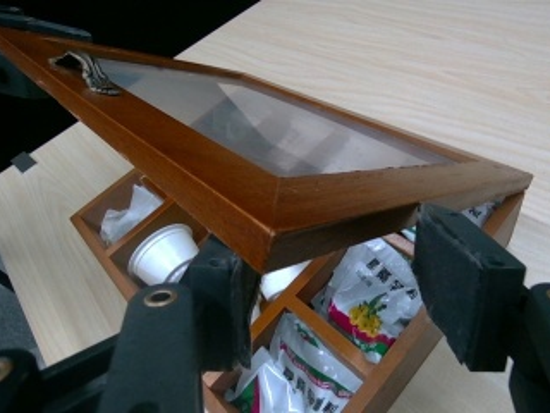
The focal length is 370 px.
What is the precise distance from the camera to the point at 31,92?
227 millimetres

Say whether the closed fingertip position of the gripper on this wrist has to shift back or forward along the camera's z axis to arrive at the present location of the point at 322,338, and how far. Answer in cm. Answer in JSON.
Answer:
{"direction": "forward", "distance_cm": 7.0}

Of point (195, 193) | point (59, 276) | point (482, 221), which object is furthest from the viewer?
point (59, 276)

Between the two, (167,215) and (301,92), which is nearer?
(167,215)

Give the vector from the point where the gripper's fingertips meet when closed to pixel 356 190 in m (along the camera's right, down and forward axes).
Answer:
(0.002, -0.010, -0.020)

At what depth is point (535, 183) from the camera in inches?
10.06

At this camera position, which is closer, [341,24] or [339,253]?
[339,253]

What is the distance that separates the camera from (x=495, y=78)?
33.8cm

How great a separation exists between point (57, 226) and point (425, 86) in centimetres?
39.4

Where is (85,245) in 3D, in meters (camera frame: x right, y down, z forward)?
(-0.175, 0.036, 0.361)

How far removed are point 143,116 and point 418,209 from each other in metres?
0.085

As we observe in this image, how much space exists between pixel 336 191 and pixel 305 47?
0.442 meters

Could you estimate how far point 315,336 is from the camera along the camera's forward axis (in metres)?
0.187

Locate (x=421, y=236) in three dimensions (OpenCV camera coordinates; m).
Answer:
(0.035, 0.007, 0.087)

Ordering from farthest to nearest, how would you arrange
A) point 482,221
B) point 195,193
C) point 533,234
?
1. point 533,234
2. point 482,221
3. point 195,193

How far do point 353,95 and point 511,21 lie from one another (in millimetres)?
199

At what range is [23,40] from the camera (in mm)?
215

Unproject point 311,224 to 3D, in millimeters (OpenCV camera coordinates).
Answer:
(7, 3, 69)

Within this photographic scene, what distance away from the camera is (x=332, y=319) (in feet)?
0.668

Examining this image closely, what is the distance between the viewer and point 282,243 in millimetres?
66

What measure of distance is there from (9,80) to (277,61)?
318 millimetres

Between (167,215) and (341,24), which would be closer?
(167,215)

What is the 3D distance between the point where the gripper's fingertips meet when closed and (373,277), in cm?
10.6

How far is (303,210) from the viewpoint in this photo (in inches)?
2.91

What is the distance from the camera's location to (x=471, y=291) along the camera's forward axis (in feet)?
0.221

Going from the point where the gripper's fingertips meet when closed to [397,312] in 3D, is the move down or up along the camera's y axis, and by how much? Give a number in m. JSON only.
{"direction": "down", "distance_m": 0.048}
